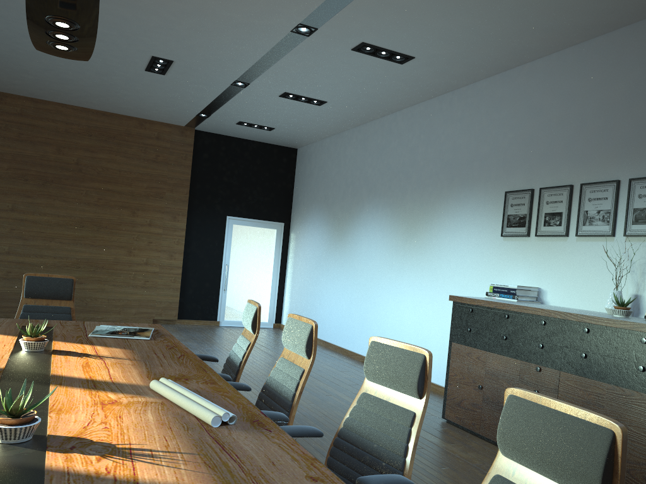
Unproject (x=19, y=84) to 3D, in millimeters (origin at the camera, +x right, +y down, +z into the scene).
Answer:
(-4641, -2809, 8539)

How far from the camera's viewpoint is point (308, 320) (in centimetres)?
301

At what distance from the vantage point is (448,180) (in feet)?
22.6

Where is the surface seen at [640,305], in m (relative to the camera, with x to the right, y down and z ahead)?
(2.56, 0.30, 4.50)

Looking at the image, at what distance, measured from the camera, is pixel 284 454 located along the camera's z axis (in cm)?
182

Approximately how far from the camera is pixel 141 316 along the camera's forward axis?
402 inches

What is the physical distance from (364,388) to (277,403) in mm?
655

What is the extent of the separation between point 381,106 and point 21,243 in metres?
6.33

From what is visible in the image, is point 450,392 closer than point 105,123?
Yes

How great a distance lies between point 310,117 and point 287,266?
3538 mm

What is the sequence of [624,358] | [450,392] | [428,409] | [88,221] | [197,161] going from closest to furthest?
1. [624,358]
2. [450,392]
3. [428,409]
4. [88,221]
5. [197,161]

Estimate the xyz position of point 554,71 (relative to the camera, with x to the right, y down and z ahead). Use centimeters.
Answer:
(228, -194, 551)

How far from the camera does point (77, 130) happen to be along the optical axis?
9.62 metres

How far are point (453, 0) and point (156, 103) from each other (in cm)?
570

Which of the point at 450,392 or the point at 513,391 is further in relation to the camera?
the point at 450,392

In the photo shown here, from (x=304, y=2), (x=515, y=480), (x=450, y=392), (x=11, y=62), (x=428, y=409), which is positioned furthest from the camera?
(x=11, y=62)

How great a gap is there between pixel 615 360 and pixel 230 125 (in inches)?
308

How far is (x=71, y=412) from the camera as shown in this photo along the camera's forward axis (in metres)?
2.05

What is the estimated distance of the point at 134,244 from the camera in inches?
398

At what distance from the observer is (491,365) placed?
492cm

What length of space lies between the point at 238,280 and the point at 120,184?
283cm

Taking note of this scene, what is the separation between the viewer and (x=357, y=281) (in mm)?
8747
